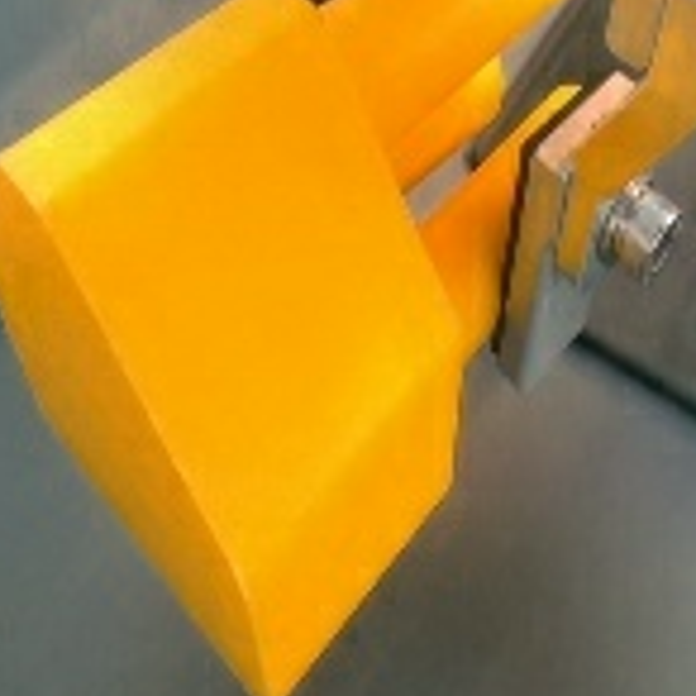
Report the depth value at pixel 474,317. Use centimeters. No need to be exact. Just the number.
13
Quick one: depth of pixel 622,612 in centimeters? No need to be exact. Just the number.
18
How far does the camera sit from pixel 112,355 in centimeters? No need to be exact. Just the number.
9
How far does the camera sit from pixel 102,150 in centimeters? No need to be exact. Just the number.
9
